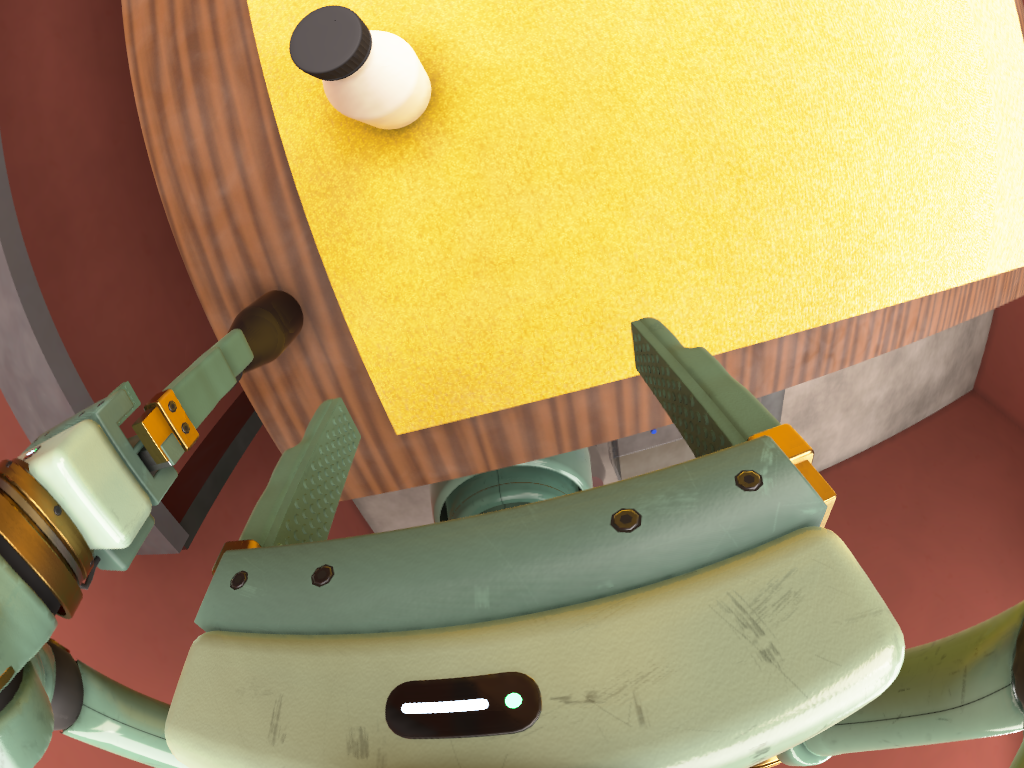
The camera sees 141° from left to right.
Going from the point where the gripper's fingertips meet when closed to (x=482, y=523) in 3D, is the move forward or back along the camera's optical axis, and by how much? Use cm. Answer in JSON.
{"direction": "back", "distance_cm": 8.8}

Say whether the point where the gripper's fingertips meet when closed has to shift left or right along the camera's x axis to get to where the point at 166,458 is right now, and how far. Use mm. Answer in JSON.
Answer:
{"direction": "left", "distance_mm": 128}

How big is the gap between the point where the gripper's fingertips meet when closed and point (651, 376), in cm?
5.9

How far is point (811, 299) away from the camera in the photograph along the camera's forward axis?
1.213 ft

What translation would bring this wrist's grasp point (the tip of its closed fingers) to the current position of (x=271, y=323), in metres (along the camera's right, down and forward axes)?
(-0.183, -0.048, 0.140)

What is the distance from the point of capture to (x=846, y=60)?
0.235m

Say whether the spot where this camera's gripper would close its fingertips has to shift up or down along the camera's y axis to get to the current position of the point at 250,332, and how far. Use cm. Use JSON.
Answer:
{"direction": "up", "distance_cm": 3.9}

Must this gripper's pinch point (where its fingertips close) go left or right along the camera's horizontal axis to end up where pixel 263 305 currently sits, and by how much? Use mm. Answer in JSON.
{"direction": "left", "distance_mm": 195}

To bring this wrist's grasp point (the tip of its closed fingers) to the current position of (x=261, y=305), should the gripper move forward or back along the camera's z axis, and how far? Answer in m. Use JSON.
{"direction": "forward", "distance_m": 0.143}

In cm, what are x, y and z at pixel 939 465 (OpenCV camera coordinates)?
(218.0, 41.6, 128.8)

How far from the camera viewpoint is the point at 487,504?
673 millimetres

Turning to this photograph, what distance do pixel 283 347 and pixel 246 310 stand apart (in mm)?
45

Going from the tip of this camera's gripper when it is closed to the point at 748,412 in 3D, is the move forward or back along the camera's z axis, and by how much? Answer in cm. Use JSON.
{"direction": "back", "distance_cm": 6.6}

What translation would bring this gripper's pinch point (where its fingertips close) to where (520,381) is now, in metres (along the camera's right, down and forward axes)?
(0.017, -0.002, 0.240)

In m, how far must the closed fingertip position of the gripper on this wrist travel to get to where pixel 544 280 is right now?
0.215

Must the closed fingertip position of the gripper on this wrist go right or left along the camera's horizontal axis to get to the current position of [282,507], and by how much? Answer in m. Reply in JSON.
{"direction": "left", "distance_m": 0.054}

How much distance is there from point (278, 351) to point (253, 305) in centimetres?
4.5

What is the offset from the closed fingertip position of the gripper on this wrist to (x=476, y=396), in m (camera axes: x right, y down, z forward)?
(-0.025, 0.013, 0.244)

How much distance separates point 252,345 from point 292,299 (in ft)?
0.253

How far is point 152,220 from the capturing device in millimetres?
656
